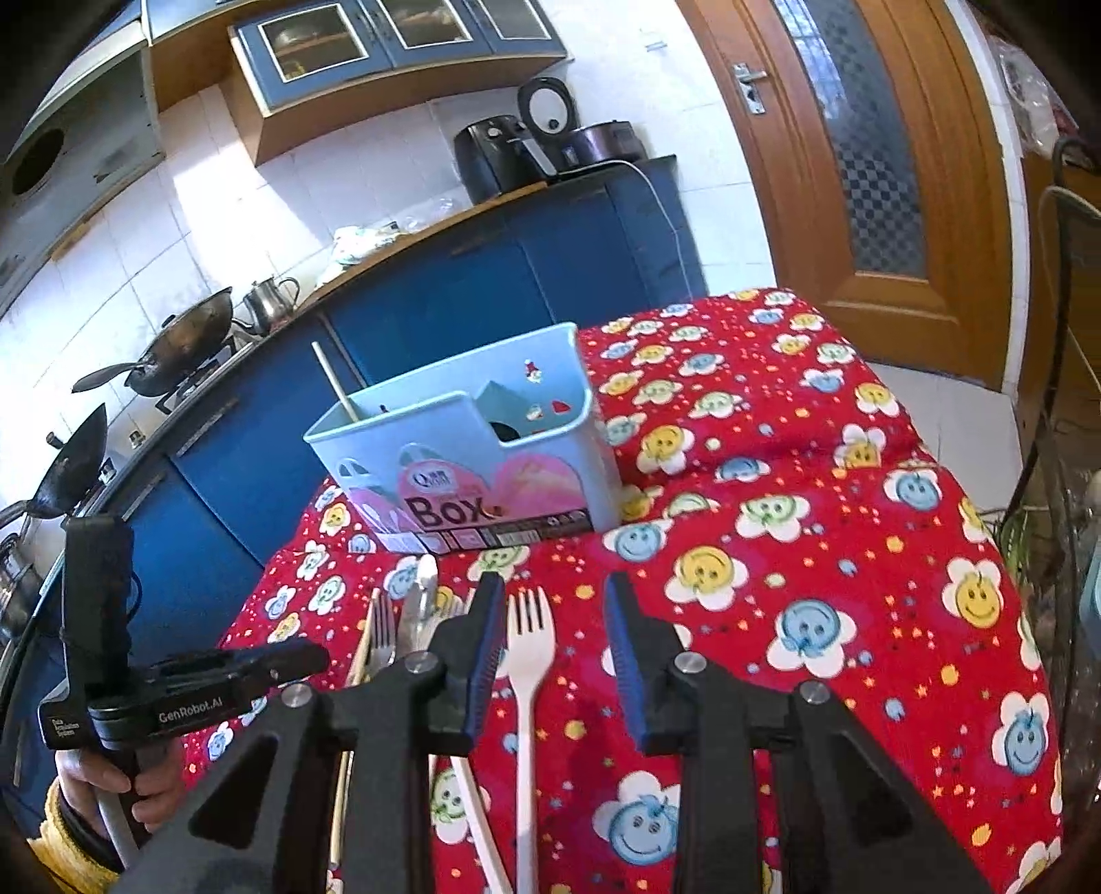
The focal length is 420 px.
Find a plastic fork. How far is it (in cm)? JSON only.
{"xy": [528, 660], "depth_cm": 19.2}
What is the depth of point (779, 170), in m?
0.877
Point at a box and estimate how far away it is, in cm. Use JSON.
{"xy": [468, 453], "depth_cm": 22.6}
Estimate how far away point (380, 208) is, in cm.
104.5
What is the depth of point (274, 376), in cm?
60.4
